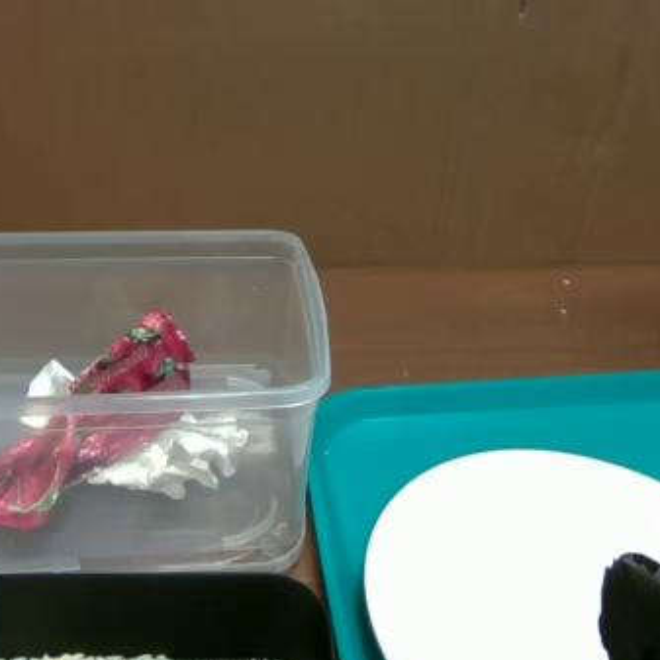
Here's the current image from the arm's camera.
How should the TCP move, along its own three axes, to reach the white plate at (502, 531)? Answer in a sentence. Go 9.8 centimetres to the right, 14.2 centimetres down and 16.9 centimetres forward.
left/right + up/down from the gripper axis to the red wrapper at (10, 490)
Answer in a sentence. The alignment correction needed for the red wrapper at (10, 490) in the gripper frame is 12.3 centimetres to the left and 9.9 centimetres down.
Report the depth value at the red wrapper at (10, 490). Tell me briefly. Approximately 27.0 centimetres.
